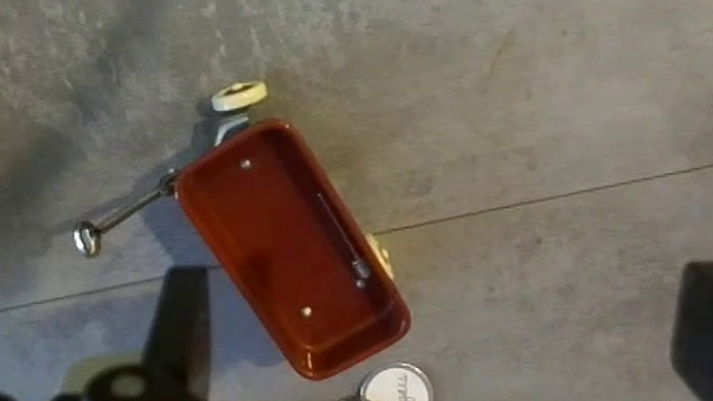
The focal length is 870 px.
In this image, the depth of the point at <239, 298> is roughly 36.4 centimetres.
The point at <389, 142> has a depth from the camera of 34.8 centimetres.
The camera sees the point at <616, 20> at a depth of 33.9 centimetres.
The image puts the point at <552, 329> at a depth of 38.3 centimetres.
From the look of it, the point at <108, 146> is 33.7 centimetres from the camera.
